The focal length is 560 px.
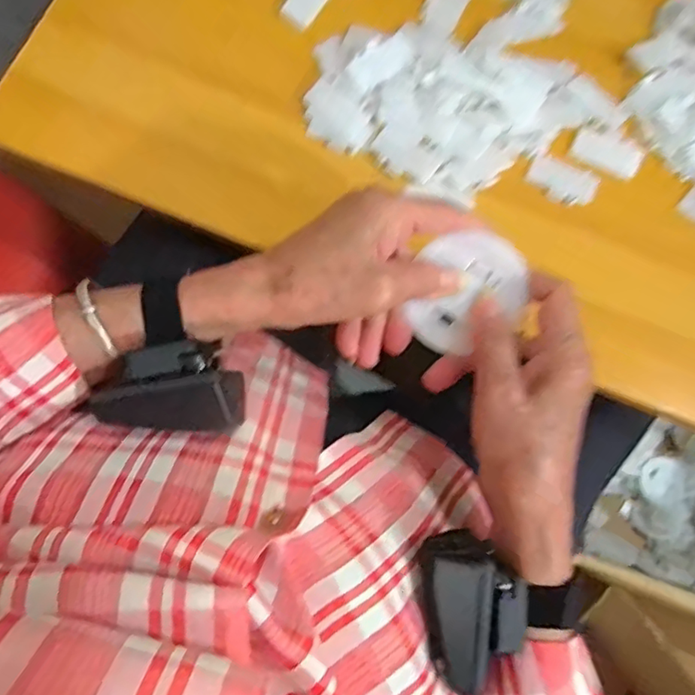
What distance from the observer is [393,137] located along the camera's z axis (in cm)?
39.5

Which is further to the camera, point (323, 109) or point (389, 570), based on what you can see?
point (323, 109)

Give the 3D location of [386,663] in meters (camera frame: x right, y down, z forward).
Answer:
(0.018, 0.140, 0.249)

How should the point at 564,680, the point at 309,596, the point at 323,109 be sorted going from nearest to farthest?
the point at 309,596, the point at 564,680, the point at 323,109

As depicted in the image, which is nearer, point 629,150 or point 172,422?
point 172,422

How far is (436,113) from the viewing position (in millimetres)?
398

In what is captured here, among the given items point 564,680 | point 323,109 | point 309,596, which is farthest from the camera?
point 323,109

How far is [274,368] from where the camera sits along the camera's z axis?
344mm

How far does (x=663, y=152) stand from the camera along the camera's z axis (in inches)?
15.75

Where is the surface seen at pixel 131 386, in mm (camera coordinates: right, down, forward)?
(-102, 19, 265)

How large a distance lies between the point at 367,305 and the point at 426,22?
271mm

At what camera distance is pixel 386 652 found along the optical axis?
249mm

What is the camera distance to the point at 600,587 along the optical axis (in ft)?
1.768

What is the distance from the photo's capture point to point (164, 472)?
258 millimetres

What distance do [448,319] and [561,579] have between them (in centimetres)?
14.4

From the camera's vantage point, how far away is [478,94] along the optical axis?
0.402 m

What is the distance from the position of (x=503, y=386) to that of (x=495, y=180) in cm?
18.4

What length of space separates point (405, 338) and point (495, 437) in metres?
0.079

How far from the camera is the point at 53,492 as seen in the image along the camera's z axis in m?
0.253

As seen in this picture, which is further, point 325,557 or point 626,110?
point 626,110

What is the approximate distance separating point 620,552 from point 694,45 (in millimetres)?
637

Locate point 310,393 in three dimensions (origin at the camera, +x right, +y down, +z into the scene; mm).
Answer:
(-23, 28, 339)

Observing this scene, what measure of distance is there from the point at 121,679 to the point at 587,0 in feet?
1.667
